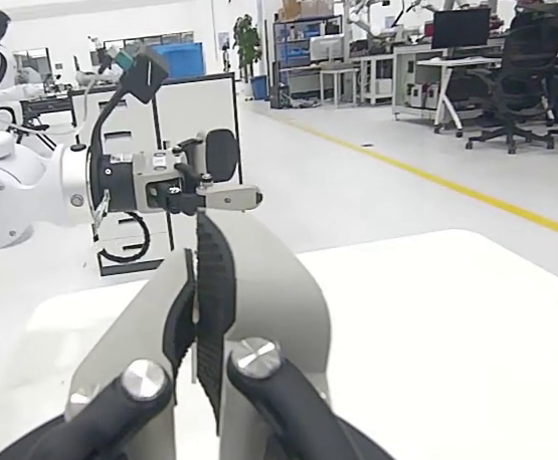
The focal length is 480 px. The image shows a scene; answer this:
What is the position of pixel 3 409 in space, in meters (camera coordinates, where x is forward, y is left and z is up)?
(0.393, 0.250, -0.167)

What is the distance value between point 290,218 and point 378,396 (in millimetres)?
2635

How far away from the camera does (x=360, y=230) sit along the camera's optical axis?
274.6 centimetres

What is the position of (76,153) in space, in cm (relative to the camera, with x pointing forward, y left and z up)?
(42.1, 18.4, 7.4)

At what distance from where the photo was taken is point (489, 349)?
0.456m

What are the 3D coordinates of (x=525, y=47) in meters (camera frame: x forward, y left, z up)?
(4.240, -1.934, 1.448)

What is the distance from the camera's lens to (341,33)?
20.615 feet

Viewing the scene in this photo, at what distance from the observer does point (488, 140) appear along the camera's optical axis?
4580 mm

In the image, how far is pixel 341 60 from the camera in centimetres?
638.0

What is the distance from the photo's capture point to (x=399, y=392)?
40.4 cm

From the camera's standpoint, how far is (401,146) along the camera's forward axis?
185.99 inches

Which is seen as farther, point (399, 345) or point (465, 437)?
point (399, 345)

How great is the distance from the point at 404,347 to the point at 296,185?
3303 mm

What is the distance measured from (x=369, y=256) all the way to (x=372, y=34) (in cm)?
621.5

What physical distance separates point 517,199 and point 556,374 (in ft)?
9.337

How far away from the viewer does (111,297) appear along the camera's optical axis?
61.1cm

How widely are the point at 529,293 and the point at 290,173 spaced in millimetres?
3617

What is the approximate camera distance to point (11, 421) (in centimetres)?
37.7

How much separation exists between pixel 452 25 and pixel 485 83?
2.565 feet
